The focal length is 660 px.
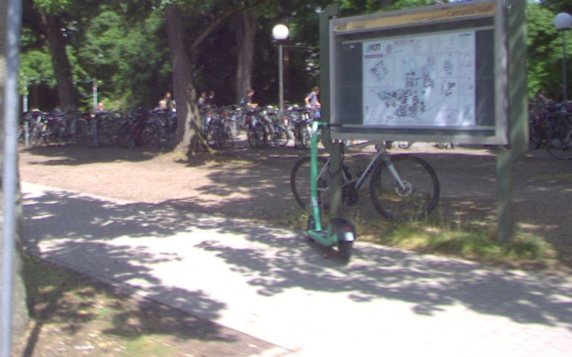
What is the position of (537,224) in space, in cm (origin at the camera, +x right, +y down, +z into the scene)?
(246, 41, 713)

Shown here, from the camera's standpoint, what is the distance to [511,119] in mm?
6008

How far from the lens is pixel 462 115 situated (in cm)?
622

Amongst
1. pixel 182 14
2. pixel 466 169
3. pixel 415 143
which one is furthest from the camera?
pixel 182 14

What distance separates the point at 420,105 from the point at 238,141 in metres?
15.8

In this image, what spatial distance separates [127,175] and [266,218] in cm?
505

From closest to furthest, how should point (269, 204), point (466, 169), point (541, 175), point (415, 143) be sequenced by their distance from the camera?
point (415, 143) → point (269, 204) → point (541, 175) → point (466, 169)

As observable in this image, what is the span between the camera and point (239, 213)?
27.0 ft

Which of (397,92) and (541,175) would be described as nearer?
(397,92)

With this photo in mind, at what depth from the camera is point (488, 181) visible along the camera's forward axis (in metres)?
11.0

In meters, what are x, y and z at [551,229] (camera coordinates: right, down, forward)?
(2.36, 0.43, 6.52)

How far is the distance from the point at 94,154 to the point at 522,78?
504 inches

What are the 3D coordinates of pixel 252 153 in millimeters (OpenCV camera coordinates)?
(-849, -596, 16527)

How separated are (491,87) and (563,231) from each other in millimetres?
1619

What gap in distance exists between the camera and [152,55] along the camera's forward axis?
109ft

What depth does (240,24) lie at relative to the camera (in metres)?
30.2

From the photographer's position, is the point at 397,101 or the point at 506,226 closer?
the point at 506,226

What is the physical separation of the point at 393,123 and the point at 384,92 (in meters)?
0.31

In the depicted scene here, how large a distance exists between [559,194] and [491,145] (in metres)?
3.69

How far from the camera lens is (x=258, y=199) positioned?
9367mm

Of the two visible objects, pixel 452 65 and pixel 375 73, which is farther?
pixel 375 73

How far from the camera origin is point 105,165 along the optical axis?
13.8 metres

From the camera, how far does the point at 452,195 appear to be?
9.49m
